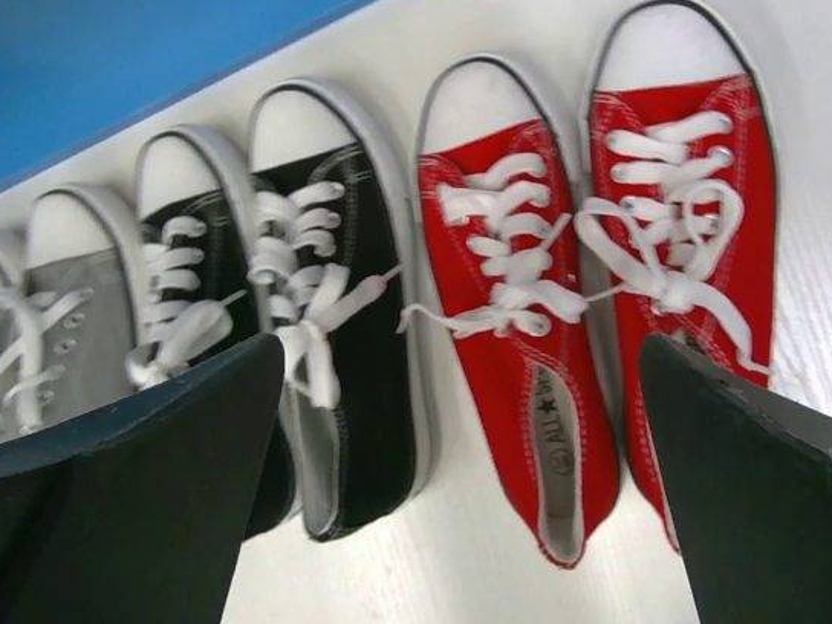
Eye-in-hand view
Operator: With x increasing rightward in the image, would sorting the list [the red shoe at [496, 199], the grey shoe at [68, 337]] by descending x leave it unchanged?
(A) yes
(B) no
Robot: (A) yes
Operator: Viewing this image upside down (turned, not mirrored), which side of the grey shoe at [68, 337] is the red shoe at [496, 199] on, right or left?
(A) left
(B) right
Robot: (A) left
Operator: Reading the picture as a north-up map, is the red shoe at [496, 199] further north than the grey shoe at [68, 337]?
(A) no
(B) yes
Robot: (B) yes
